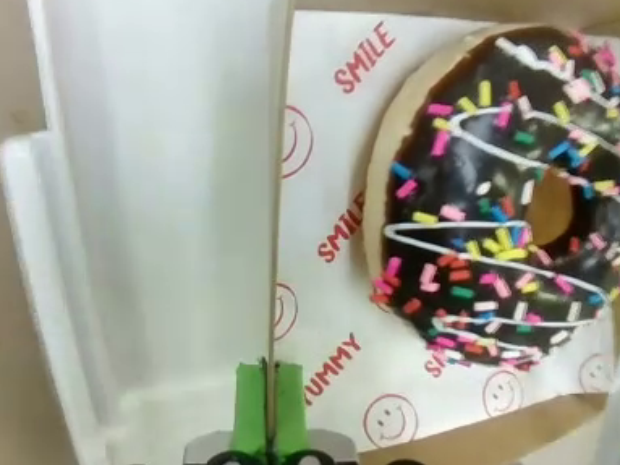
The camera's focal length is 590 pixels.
What's the range from the camera to the spot at (287, 206)? (Unit: centimetres)

13.6 centimeters

Give me the depth of the spot at (49, 315). (Unit: centimetres)

16.4 centimeters

please estimate depth for the spot at (384, 237)
(Unit: centimetres)

12.6 centimeters

Is the spot at (612, 75) less than 31 centimeters out from the lens? (Y/N)

Y

Let me know the depth of the spot at (612, 28). (Unit: centimetres)

14.6 centimeters

How far does the spot at (612, 28) sit from the spot at (612, 12)? (Unit: centimetres)

0.9 centimeters

Please tell me the depth of the spot at (41, 413) as seen from the camera. (Unit: centimetres)

19.9 centimeters

